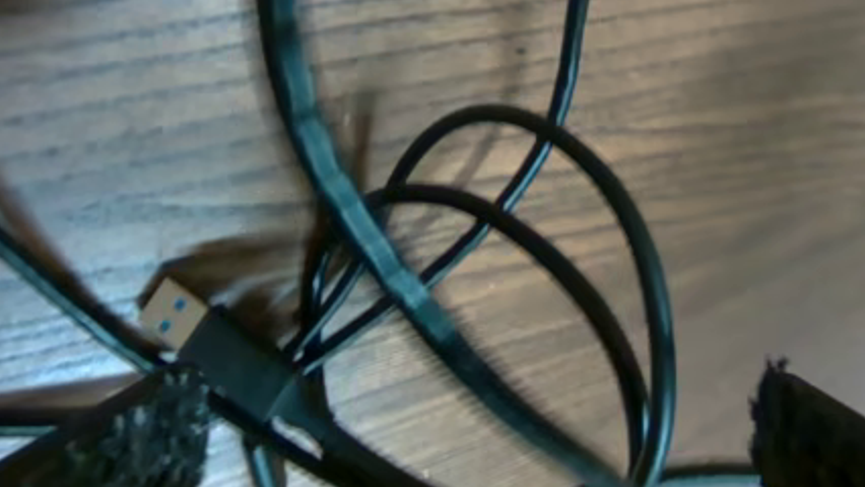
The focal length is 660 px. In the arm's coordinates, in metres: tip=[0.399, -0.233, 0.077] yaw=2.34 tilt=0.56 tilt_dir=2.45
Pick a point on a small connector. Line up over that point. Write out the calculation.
Small connector: at (173, 311)
Where the gripper would land: (303, 191)
Offset right in the picture ≈ -0.034 m
Offset up in the picture ≈ -0.023 m
Picture right, in the arm's axes = (cos(yaw), sin(yaw)) = (cos(2.34), sin(2.34)) = (-0.696, 0.718)
Picture up, in the arm's axes = (-sin(yaw), cos(yaw)) = (-0.718, -0.696)
Move = offset right · picture right + offset up · picture up = -0.034 · (-0.696, 0.718) + (-0.023) · (-0.718, -0.696) = (0.040, -0.008) m
New position = tip + move = (0.399, -0.233) + (0.040, -0.008) = (0.439, -0.241) m
Length of the move = √(0.040² + (-0.008)²) = 0.041 m
Lined up before moving (within 0.02 m)? 0.041 ≥ 0.02, so no
